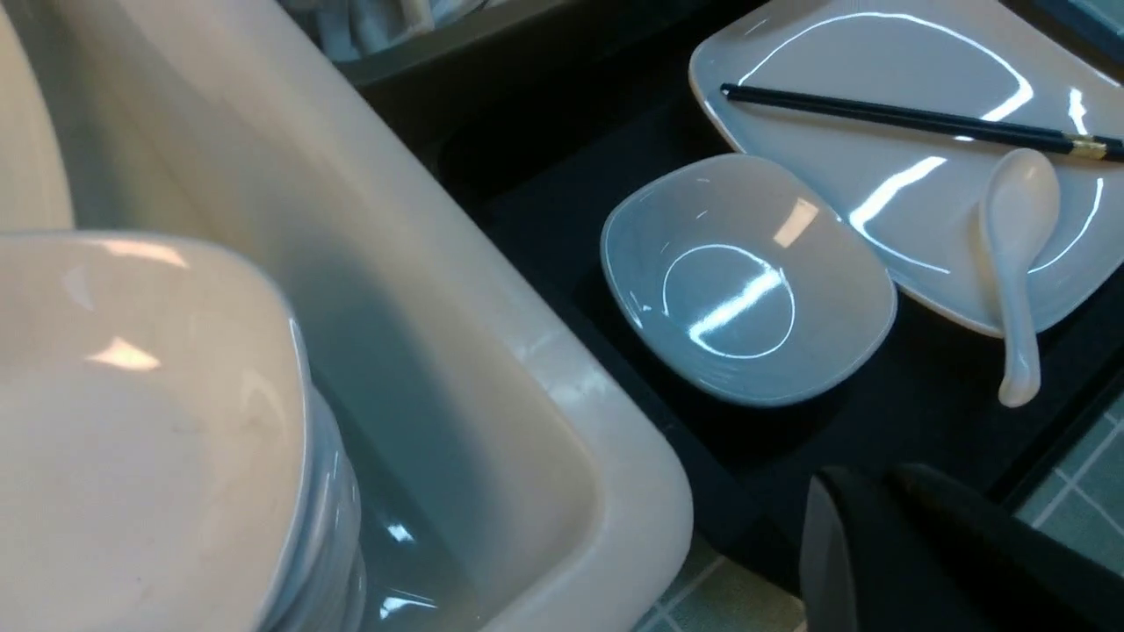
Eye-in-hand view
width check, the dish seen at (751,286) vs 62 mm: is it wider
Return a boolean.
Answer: true
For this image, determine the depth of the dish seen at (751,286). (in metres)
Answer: approx. 0.395 m
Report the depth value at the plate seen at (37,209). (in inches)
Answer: approx. 13.4 in
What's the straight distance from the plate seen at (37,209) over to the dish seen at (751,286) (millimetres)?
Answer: approx. 325 mm
